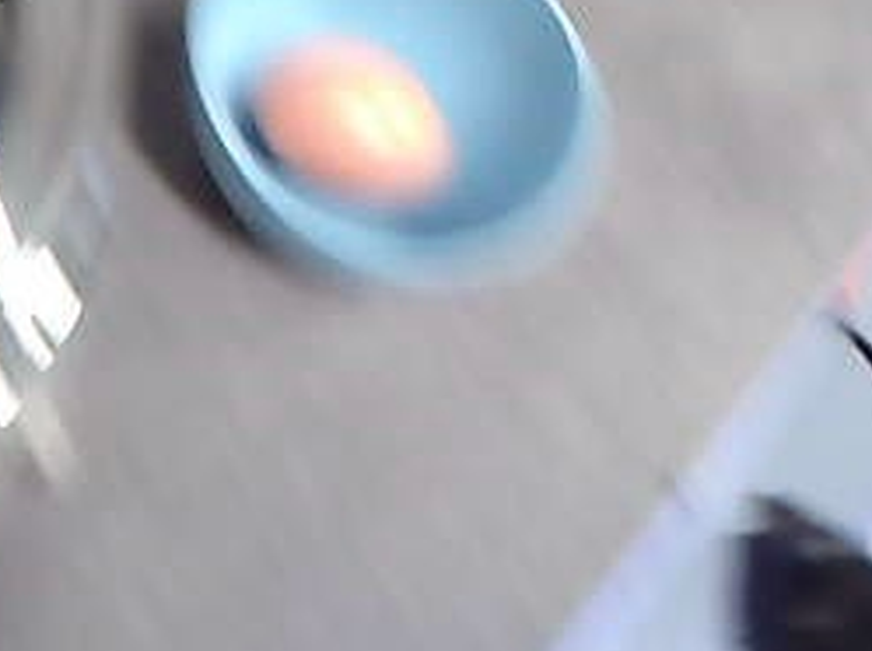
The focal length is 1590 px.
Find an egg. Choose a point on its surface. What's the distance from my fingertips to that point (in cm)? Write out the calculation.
Where the fingertips would meet: pixel (308, 554), depth ~ 13.3 cm
Egg: pixel (348, 117), depth ~ 44.8 cm
Ahead = object depth - fingertip depth = 44.8 - 13.3 = 31.5 cm
Right of the fingertips ~ 1.1 cm
Down from the fingertips ~ -6.0 cm
Straight-line distance = sqrt(ahead**2 + right**2 + down**2) = sqrt(31.5**2 + 1.1**2 + (-6.0)**2) = 32.1 cm
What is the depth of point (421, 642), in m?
0.431
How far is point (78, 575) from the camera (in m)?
0.411
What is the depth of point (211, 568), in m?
0.422
